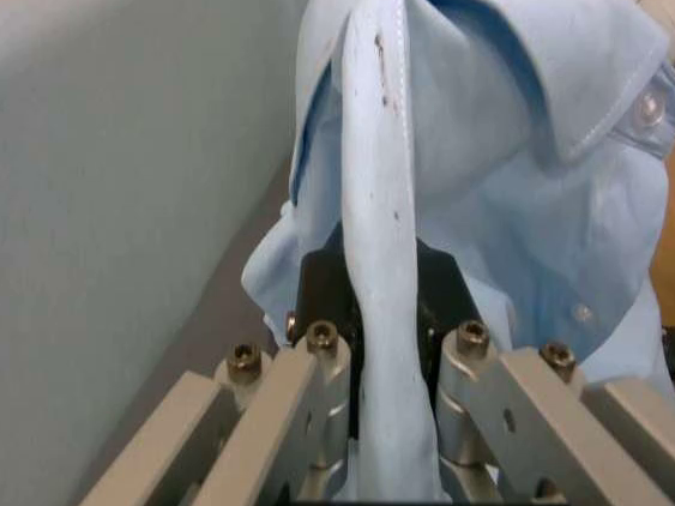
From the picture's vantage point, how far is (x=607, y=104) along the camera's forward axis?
138mm

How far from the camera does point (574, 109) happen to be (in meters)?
0.136

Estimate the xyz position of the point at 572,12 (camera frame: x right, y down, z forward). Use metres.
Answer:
(0.077, -0.059, 0.127)

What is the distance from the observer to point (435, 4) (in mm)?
127

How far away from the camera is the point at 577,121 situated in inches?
5.42

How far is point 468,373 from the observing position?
3.59 inches

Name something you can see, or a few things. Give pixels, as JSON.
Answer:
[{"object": "pale blue shirt", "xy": [493, 151]}]

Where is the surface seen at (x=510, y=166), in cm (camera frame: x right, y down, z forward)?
(6.6, -2.5, 14.9)

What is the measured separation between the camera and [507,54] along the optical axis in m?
0.132

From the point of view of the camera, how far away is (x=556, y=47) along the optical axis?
0.127m

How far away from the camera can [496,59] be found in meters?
0.132
